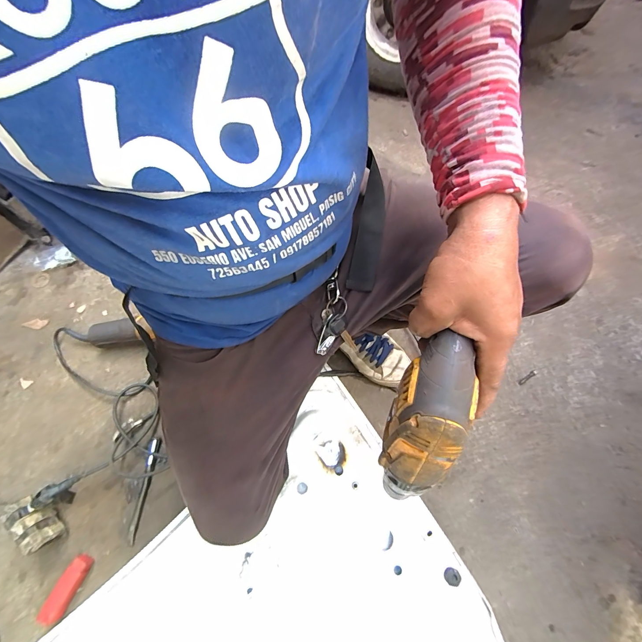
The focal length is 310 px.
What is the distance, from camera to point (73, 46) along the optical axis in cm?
12.6

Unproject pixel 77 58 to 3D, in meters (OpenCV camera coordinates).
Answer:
(-0.100, -0.109, 0.129)

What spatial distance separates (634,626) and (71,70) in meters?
0.938

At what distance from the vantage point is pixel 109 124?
0.497 feet

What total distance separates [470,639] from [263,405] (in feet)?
1.474

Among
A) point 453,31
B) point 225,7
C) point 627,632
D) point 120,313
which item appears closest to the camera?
point 225,7

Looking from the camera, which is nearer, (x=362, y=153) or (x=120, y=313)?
(x=362, y=153)

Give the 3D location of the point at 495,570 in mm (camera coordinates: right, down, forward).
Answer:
(306, 434, 532)

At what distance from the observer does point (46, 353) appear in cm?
69.9

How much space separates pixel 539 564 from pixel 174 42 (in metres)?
0.812

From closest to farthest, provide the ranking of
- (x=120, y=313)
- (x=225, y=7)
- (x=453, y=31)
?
(x=225, y=7), (x=453, y=31), (x=120, y=313)

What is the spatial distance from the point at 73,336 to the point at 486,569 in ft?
3.050

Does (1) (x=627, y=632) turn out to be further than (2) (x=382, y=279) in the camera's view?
Yes

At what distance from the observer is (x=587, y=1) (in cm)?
104.8

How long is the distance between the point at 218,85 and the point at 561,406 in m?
0.803

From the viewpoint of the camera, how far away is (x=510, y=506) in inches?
22.25

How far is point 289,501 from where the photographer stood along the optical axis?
0.558 meters

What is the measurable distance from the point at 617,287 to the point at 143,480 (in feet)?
3.882

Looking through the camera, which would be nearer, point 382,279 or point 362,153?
point 362,153

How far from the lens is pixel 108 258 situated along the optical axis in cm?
26.0

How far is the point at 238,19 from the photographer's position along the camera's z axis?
13.7cm

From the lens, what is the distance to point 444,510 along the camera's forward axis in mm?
567

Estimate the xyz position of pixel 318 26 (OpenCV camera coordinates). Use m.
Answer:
(-0.001, -0.157, 0.162)
